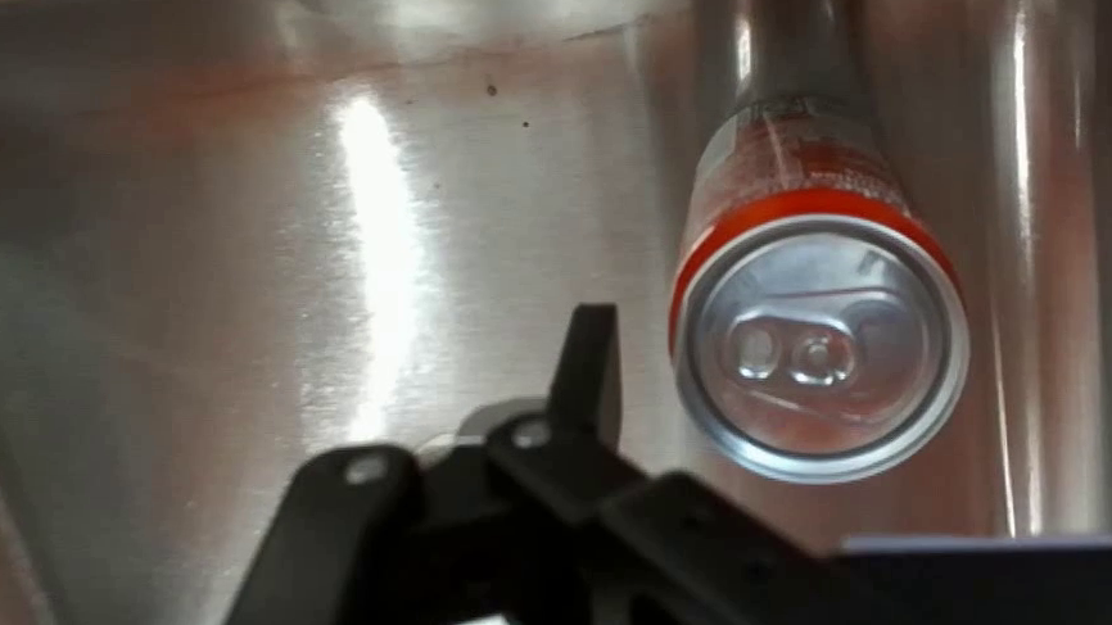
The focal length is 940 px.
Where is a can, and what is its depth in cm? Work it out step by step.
Pixel: (819, 334)
Endpoints: (673, 290), (957, 290)
Span in pixels = 957 - 673 = 284 px
True span ≈ 4.9 cm
Distance = focal length · true span / span in pixels = 940 · 4.9 / 284 = 16.2 cm
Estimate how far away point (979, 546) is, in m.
0.10
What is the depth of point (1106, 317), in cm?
24.7
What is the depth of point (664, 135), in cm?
25.9
